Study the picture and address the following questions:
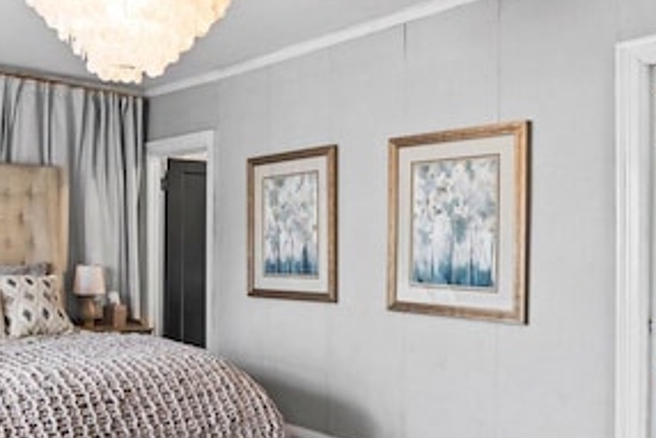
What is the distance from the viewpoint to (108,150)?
17.1ft

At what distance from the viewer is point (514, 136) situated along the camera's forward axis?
3476mm

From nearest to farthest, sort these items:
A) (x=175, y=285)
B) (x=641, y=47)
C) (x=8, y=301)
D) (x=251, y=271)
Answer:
(x=641, y=47) → (x=8, y=301) → (x=251, y=271) → (x=175, y=285)

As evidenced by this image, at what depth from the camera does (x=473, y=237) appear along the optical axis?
3604 mm

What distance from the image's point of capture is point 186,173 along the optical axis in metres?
5.91

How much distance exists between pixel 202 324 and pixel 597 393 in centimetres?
353

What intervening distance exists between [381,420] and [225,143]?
2.05 metres

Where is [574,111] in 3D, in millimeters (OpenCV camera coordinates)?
(991, -439, 3302)

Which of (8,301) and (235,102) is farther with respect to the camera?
(235,102)

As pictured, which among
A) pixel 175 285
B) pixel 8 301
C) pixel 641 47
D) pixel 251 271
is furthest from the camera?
pixel 175 285

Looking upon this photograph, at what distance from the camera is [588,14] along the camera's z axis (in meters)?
3.27

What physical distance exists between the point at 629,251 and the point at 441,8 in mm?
1453

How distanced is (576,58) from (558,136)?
321mm

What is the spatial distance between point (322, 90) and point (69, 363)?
2216 mm

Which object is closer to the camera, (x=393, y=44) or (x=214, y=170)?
(x=393, y=44)

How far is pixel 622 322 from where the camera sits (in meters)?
3.09

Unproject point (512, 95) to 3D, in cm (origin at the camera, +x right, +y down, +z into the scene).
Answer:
(79, -54, 350)

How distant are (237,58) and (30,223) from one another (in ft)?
5.67

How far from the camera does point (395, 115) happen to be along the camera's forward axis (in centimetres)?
395

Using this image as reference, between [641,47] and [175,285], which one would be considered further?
[175,285]

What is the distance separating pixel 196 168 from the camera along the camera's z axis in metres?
5.98

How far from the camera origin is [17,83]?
4755 millimetres

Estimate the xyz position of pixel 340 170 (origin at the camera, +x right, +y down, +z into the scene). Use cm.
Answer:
(5, -26, 420)
